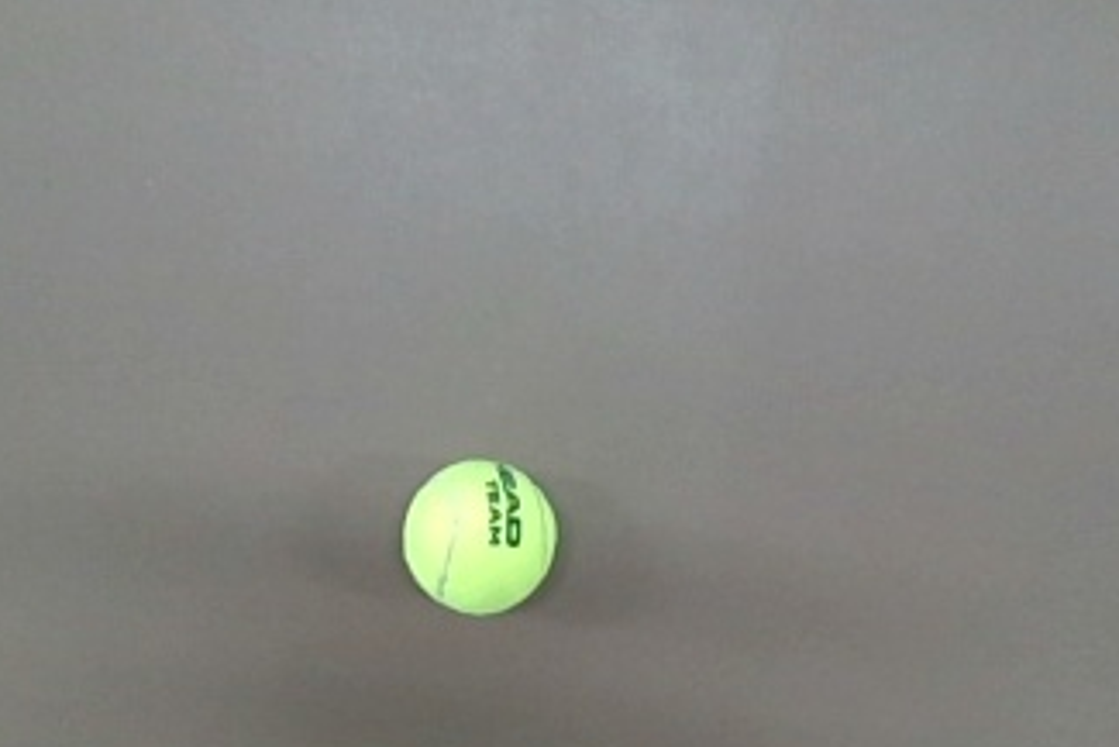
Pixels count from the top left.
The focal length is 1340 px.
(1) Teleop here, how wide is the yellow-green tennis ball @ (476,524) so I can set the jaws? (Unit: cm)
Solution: 6.4 cm
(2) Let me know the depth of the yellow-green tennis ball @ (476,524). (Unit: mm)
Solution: 554 mm
